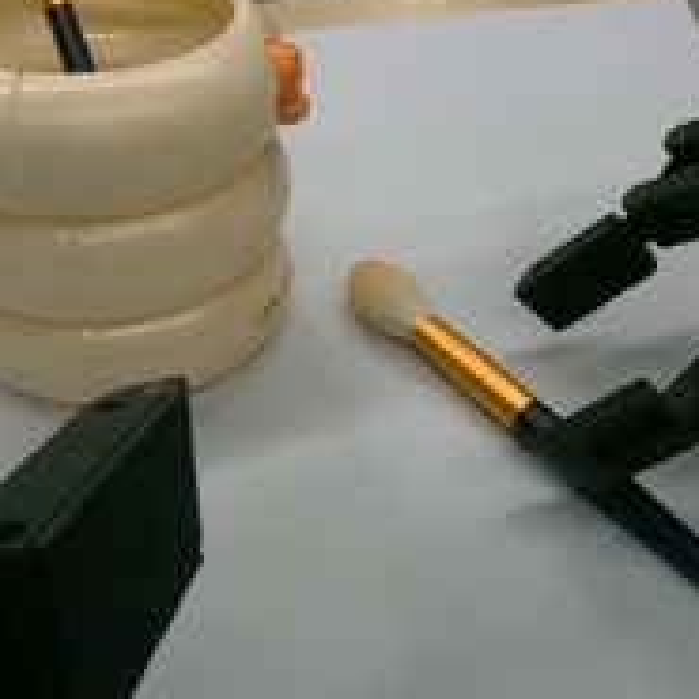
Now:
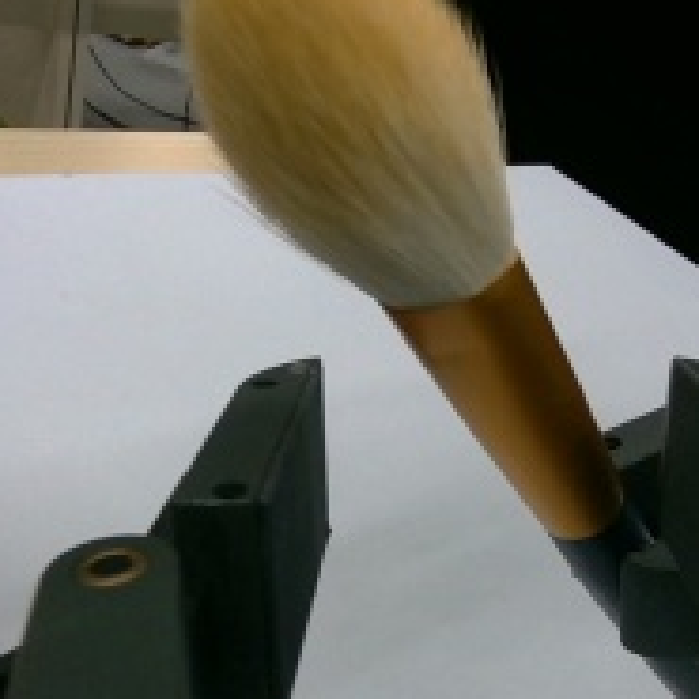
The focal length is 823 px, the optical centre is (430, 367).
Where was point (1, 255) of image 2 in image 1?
[334, 92]
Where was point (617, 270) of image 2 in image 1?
out of view
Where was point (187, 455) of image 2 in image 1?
[513, 242]
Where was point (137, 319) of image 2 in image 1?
[454, 137]
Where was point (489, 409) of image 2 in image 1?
moved
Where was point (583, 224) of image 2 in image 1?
out of view
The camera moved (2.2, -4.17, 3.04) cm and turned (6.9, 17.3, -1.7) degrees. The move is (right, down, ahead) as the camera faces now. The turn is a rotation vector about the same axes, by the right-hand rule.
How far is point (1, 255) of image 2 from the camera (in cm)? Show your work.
In image 1: (334, 92)
Lens distortion: small
Without the rotation = (334, 92) rotated by (-6.9, -17.3, 1.7) degrees = (80, 174)
Disparity in y = 174 - 255 = -81 px
Pixels from centre = 174 - 367 = -193 px
Depth = (focal length * move down - pixels from centre * move ahead) / disparity = (823 * (-4.17) - (-193) * 3.04) / (-81) = (-3431.91 - (-586.72)) / (-81) = -2845.19 / (-81) = 35.1 cm
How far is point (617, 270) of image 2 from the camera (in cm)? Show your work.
In image 1: out of view, so can't triangulate
Estimated depth ≈ 54.3 cm
